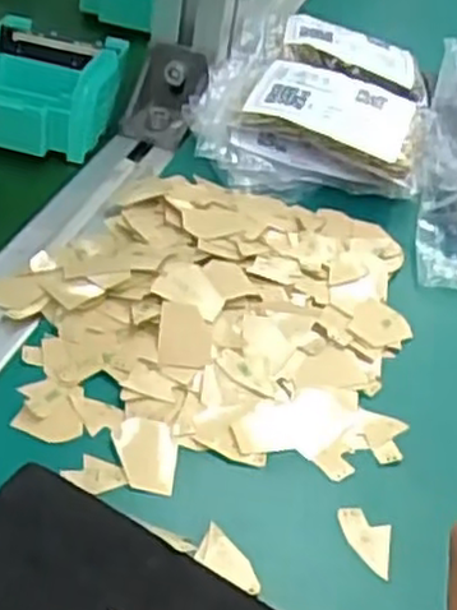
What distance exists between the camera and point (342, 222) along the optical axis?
42.8cm

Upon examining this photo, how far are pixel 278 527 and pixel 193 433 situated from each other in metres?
0.05

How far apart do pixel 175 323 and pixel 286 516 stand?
9.1 cm

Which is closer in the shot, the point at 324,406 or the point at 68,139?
the point at 324,406

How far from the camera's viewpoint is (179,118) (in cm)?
47.7

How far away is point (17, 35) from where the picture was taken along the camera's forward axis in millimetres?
470

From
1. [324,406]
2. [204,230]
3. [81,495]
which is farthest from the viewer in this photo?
[204,230]

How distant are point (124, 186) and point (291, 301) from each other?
0.11 meters

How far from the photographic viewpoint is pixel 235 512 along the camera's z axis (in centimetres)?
29.2

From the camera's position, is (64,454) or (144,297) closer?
(64,454)

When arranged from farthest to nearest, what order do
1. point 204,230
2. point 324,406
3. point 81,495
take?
point 204,230, point 324,406, point 81,495

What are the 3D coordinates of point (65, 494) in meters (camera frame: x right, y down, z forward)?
(-0.053, 0.061, 0.273)

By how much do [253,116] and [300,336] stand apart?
0.434 feet

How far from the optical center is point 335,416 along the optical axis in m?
0.33

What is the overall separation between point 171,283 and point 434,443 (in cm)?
12.1

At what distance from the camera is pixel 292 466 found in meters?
0.31

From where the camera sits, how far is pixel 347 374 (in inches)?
13.78

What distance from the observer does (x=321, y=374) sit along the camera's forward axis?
0.35 m

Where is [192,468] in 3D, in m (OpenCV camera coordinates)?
(-0.013, 0.058, 0.302)

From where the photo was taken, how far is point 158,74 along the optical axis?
0.47 m

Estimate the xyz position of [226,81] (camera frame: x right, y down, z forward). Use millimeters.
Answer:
(-2, -119, 461)

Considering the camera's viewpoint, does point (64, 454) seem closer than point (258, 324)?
Yes

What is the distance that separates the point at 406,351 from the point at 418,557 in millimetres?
102
